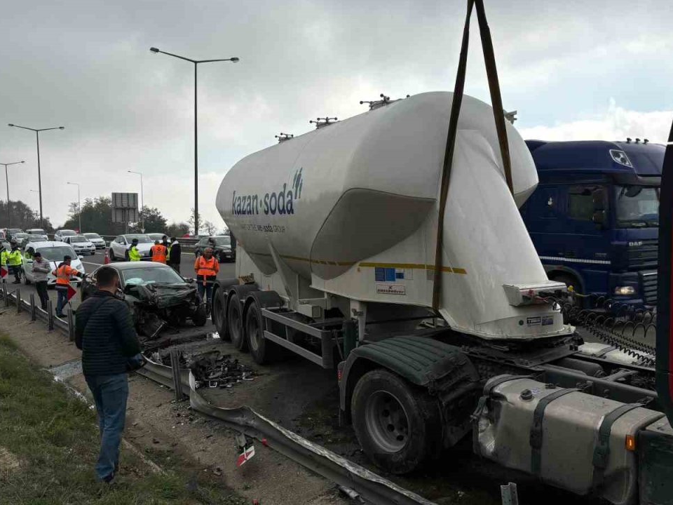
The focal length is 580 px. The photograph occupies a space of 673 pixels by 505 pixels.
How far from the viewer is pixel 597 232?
1039cm

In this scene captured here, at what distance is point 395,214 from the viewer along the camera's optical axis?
5.63 metres

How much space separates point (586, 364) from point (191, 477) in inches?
142

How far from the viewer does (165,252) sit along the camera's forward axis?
679 inches

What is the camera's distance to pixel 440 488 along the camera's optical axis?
4.87 metres

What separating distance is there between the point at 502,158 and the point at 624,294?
5.92m

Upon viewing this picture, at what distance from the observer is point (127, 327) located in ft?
15.6

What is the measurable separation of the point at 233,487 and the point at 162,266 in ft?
26.5

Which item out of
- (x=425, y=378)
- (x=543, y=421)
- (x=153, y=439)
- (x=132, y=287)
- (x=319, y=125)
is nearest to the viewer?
(x=543, y=421)

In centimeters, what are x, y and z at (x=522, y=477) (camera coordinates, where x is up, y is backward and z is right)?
(-194, -500, 160)

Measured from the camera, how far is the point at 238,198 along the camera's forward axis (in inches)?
364

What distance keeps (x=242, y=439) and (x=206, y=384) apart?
9.67ft

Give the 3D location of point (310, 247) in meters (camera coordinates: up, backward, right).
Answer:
(0.05, -6.78, -0.30)

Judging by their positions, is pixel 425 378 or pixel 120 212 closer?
pixel 425 378

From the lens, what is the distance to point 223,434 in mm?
6287

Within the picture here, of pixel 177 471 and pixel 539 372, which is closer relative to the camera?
pixel 539 372

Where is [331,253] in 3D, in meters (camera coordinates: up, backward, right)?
(-0.01, -6.46, -0.05)

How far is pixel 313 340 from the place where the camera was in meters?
7.84

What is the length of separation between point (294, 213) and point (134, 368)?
2844 mm

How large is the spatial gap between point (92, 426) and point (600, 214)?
872cm

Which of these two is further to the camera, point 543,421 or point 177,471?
point 177,471

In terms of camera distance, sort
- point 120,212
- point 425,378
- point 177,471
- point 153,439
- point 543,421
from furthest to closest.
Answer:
point 120,212 > point 153,439 > point 177,471 > point 425,378 > point 543,421

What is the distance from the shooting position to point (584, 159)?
10.6 metres
